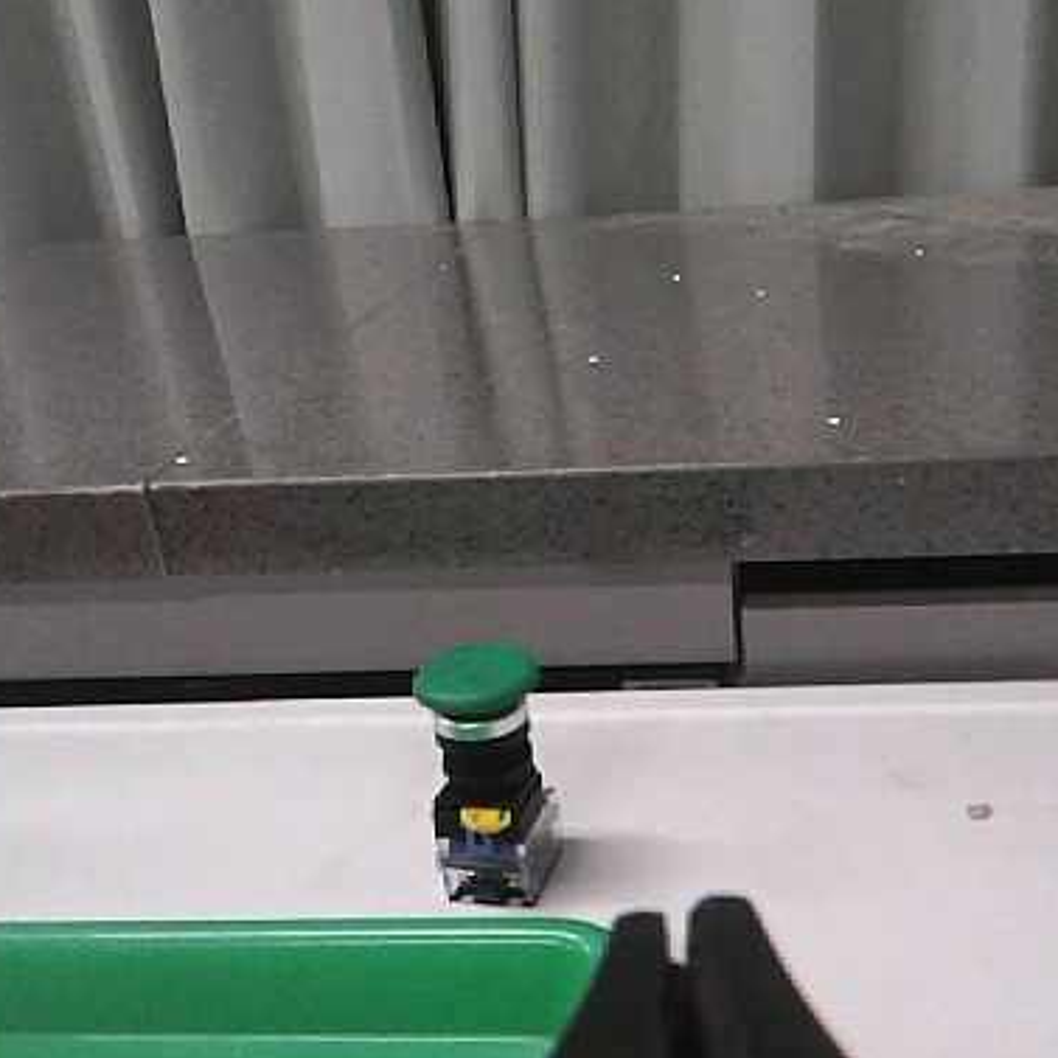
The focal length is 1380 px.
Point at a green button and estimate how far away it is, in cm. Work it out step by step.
Pixel: (475, 680)
Edge pixels: (416, 681), (537, 681)
Size in pixels = 537 − 416 = 121 px
True size ≈ 3.7 cm
Distance from the camera = focal length × true size / size in pixels = 1380 × 3.7 / 121 = 42.2 cm
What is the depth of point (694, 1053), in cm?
8.8
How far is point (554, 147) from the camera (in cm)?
97.7
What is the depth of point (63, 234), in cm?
106.6
